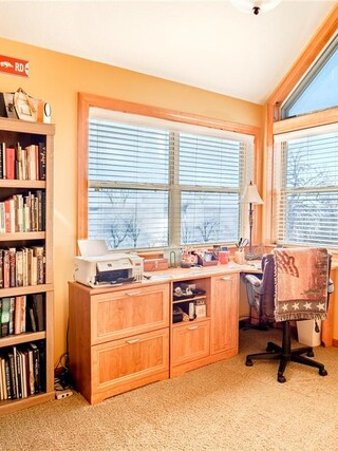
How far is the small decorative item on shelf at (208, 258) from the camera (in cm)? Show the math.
Opposite edges: (197, 258), (217, 258)
Physical size ≈ 19.1 cm
Apparent size = 217 − 197 = 20 px
Focal length ≈ 380 px
Distance = focal length × physical size / apparent size = 380 × 19.1 / 20 = 362.9 cm
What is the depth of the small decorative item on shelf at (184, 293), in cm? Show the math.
Opposite edges: (173, 293), (194, 292)
Physical size ≈ 17.4 cm
Apparent size = √((194 − 173)² + (293 − 292)²) = 21 px
Distance = focal length × physical size / apparent size = 380 × 17.4 / 21 = 314.9 cm
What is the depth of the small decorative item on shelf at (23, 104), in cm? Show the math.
Opposite edges: (21, 87), (21, 120)
Physical size ≈ 21.2 cm
Apparent size = 120 − 87 = 33 px
Distance = focal length × physical size / apparent size = 380 × 21.2 / 33 = 244.1 cm
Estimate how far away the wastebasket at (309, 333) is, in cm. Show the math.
Opposite edges: (311, 319), (311, 347)
Physical size ≈ 26.6 cm
Apparent size = 347 − 319 = 28 px
Distance = focal length × physical size / apparent size = 380 × 26.6 / 28 = 361.0 cm
